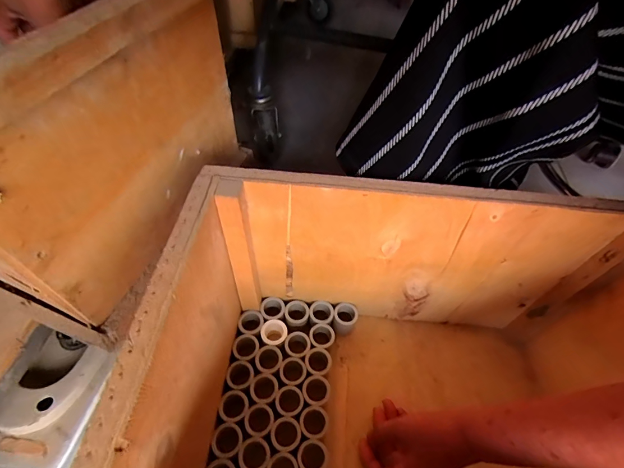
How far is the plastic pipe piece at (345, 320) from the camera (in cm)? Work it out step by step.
Edges: (344, 302), (344, 335)
Physical size ≈ 4.5 cm
Size in pixels = 335 − 302 = 33 px
Focal length ≈ 340 px
Distance from the camera = focal length × physical size ÷ size in pixels = 340 × 4.5 ÷ 33 = 46.4 cm
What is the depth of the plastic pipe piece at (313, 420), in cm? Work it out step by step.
Edges: (313, 406), (313, 438)
Physical size ≈ 3.5 cm
Size in pixels = 438 − 406 = 32 px
Distance from the camera = focal length × physical size ÷ size in pixels = 340 × 3.5 ÷ 32 = 37.2 cm
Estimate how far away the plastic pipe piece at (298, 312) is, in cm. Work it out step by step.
Edges: (296, 299), (296, 327)
Physical size ≈ 3.6 cm
Size in pixels = 327 − 299 = 28 px
Distance from the camera = focal length × physical size ÷ size in pixels = 340 × 3.6 ÷ 28 = 43.7 cm
